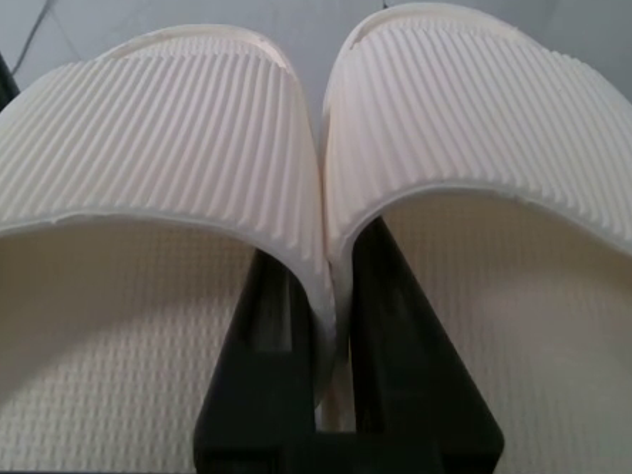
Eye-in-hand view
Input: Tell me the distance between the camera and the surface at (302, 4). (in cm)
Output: Looks like 81.2 centimetres.
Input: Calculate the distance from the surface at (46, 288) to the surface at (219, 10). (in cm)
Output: About 84.6 centimetres, straight-line.
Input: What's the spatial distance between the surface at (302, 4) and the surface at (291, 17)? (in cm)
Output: 3.1 centimetres
